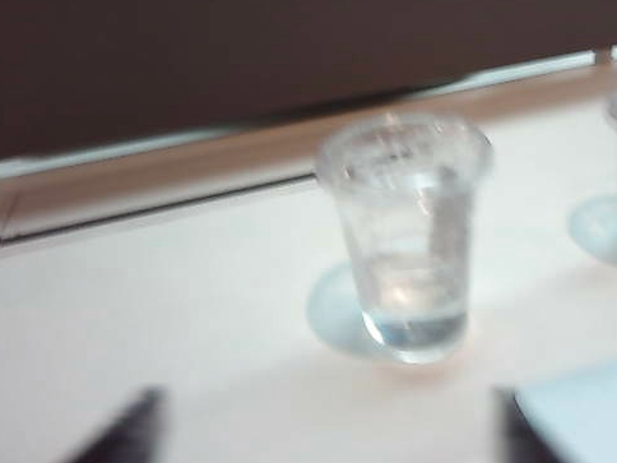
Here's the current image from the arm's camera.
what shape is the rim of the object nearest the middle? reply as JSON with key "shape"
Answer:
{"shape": "round"}
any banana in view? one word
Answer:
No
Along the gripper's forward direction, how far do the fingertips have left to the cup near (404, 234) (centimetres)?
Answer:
18.3
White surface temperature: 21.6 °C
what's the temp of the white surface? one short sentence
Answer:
The white surface is at 21.6 °C.
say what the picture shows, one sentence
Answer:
A blurry view of a clear cup with some clear liquid in the bottom, standing on a white surface between dark gripper tips, with part of another clear item at the right edge.
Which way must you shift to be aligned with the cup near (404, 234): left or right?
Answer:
right
